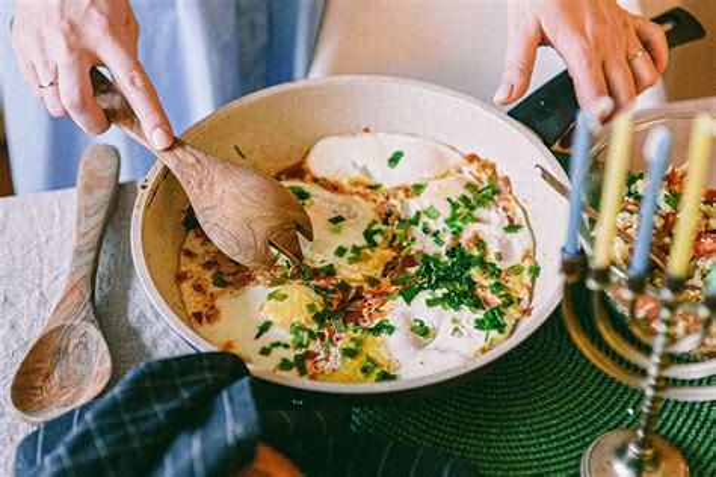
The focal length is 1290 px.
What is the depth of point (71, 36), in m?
0.873
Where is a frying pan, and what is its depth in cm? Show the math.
Location: (349, 112)
Edge pixels: (132, 221), (698, 35)
Apparent size = √((698 - 132)² + (221 - 35)²) = 596 px
Real size ≈ 44.3 cm
Depth = focal length × real size / apparent size = 1290 × 44.3 / 596 = 95.9 cm
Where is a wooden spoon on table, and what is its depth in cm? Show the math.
Location: (71, 317)
Edge pixels: (50, 417), (108, 148)
Apparent size = √((108 - 50)² + (417 - 148)²) = 275 px
Real size ≈ 17.9 cm
Depth = focal length × real size / apparent size = 1290 × 17.9 / 275 = 84.0 cm
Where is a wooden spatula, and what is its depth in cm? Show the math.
Location: (222, 192)
Edge pixels: (91, 74), (301, 255)
Apparent size = √((301 - 91)² + (255 - 74)²) = 277 px
Real size ≈ 18.7 cm
Depth = focal length × real size / apparent size = 1290 × 18.7 / 277 = 87.1 cm
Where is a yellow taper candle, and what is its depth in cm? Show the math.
Location: (691, 198)
Edge pixels: (677, 278), (706, 115)
Apparent size = √((706 - 677)² + (278 - 115)²) = 166 px
Real size ≈ 8.1 cm
Depth = focal length × real size / apparent size = 1290 × 8.1 / 166 = 62.9 cm
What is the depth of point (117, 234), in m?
0.951
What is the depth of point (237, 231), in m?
0.867
